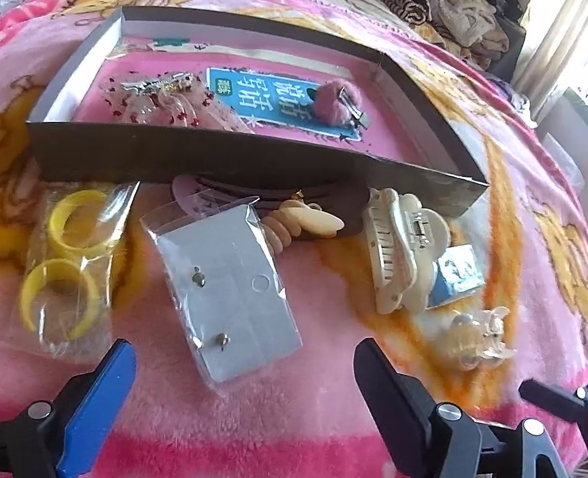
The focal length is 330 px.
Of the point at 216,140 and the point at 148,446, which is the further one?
the point at 216,140

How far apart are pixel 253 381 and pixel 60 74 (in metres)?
0.208

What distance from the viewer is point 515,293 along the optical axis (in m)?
0.222

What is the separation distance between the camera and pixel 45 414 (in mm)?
55

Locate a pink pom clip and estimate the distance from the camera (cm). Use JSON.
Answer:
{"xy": [337, 98], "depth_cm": 23.1}

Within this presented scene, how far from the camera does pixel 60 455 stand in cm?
4.8

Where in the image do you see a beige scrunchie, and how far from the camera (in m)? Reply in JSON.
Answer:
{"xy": [314, 220], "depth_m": 0.154}

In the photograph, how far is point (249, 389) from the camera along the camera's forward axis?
12.6 cm

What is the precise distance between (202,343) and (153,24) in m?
0.321

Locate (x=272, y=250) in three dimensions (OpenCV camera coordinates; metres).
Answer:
(-0.010, 0.005, 0.150)

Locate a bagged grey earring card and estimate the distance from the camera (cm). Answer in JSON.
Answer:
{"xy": [227, 284], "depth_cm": 12.4}

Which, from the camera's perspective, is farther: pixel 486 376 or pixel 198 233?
pixel 486 376

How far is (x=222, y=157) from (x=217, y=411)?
0.118 meters

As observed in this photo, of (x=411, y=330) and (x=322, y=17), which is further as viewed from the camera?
(x=322, y=17)

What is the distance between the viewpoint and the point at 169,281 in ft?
0.387

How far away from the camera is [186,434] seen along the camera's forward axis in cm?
10.7

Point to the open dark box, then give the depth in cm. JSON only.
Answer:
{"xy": [243, 160], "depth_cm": 16.3}

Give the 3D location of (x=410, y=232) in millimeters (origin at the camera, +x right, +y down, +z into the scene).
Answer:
(60, -4, 162)

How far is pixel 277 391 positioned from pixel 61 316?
0.318ft

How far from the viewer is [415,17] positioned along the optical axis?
1.273 m

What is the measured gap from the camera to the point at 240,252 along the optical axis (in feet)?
0.414
